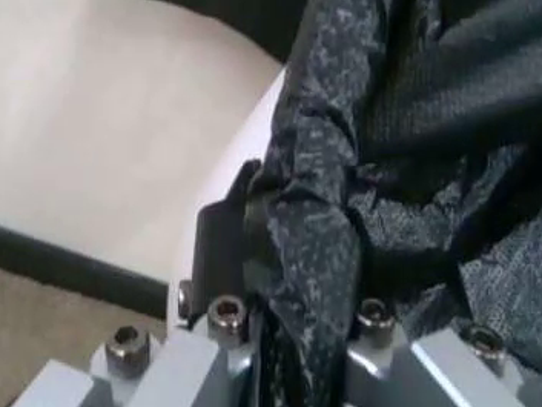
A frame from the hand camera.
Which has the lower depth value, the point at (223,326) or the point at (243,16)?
point at (223,326)
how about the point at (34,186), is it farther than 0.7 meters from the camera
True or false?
false
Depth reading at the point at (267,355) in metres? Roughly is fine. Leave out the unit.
0.09
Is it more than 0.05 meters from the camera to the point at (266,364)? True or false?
true
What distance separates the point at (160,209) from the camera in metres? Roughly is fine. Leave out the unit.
0.54
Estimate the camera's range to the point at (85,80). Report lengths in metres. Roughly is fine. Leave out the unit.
0.42
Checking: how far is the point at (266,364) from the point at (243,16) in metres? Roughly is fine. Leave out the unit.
0.30
